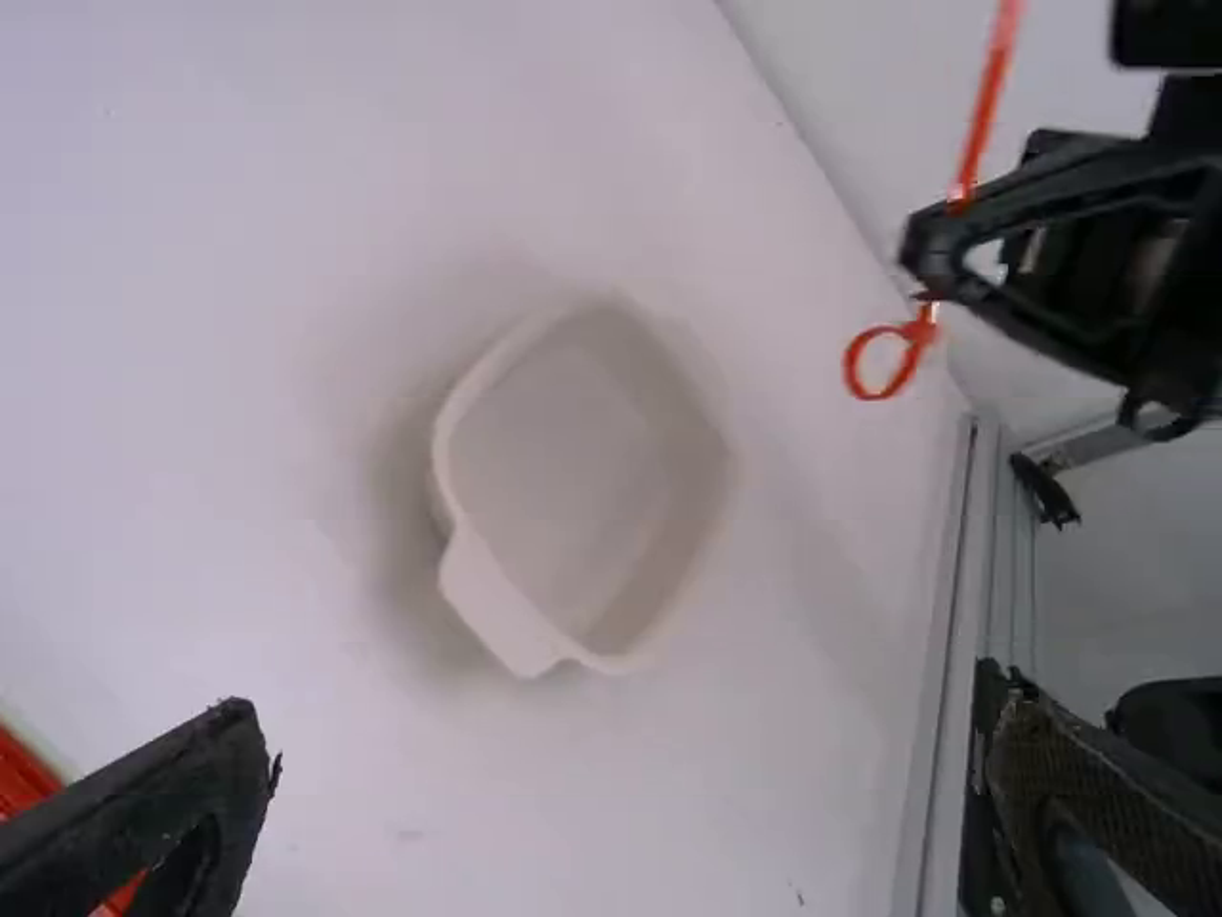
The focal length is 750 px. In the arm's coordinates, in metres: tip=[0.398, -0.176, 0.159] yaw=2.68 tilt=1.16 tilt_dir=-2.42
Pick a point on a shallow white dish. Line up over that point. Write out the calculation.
Shallow white dish: pixel (583, 457)
Where the gripper would land: (203, 846)
Offset right in the picture ≈ 0.132 m
Offset up in the picture ≈ 0.190 m
Picture right, in the arm's axes = (cos(yaw), sin(yaw)) = (cos(2.68), sin(2.68)) = (-0.895, 0.445)
Picture up, in the arm's axes = (-sin(yaw), cos(yaw)) = (-0.445, -0.895)
Move = offset right * picture right + offset up * picture up = 0.132 * (-0.895, 0.445) + 0.190 * (-0.445, -0.895) = (-0.203, -0.111) m
Target = tip + move = (0.398, -0.176) + (-0.203, -0.111) = (0.195, -0.287) m
Length of the move = sqrt((-0.203)^2 + (-0.111)^2) = 0.231 m
Lined up already (within 0.02 m)? 0.231 >= 0.02, so no
